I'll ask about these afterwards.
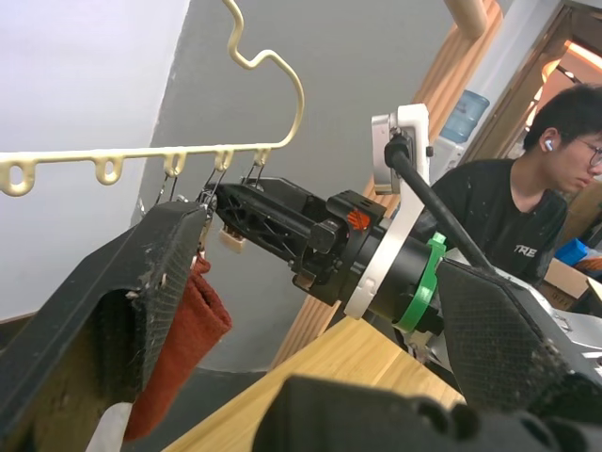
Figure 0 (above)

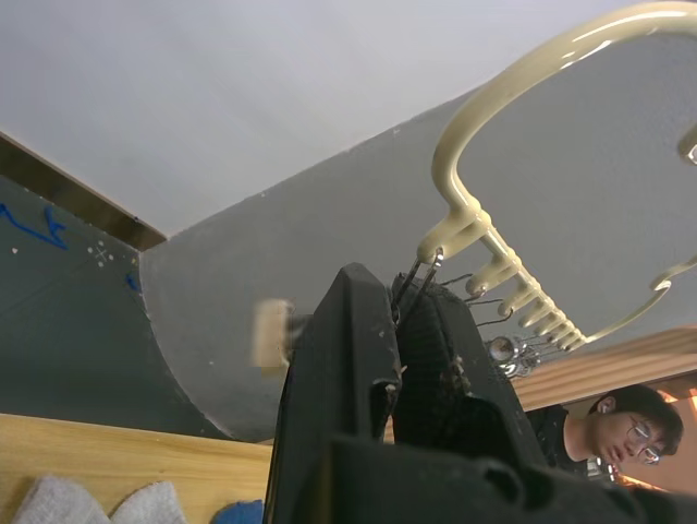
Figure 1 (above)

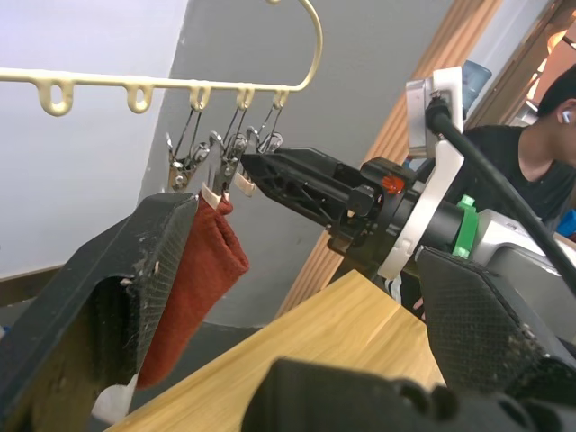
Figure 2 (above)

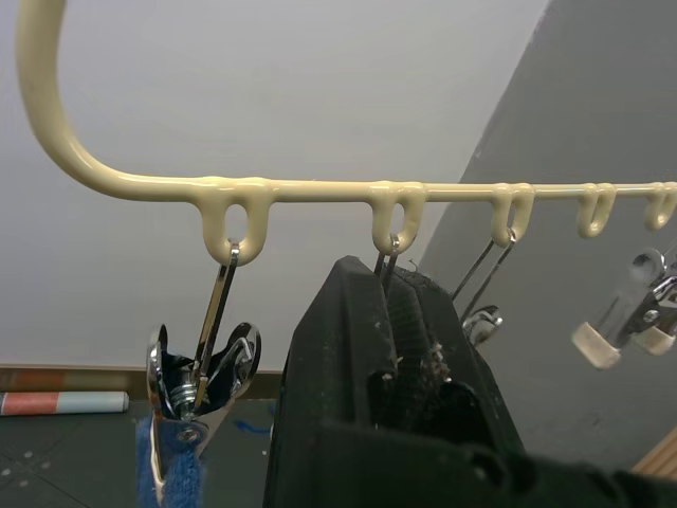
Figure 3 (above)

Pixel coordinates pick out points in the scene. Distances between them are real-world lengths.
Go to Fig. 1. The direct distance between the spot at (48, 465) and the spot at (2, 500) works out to 1.0 in.
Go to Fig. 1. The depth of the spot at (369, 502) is 1.9 in.
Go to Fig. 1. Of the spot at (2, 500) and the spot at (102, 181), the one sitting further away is the spot at (102, 181).
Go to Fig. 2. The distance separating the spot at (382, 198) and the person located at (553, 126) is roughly 36.4 in.
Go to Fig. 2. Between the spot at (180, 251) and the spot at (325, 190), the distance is 3.9 in.
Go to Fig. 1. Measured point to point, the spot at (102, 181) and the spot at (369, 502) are 41.9 in apart.
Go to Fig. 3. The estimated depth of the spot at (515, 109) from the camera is 35.8 in.
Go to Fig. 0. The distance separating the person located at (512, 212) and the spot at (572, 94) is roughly 11.7 in.
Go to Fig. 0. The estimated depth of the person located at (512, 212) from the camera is 36.9 in.
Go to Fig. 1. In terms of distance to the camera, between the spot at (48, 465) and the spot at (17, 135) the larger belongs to the spot at (17, 135).
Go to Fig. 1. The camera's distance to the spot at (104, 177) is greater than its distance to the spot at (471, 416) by 34.0 in.
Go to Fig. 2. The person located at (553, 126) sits 33.4 in from the camera.
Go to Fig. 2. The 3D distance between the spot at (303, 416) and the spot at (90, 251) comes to 1.9 in.
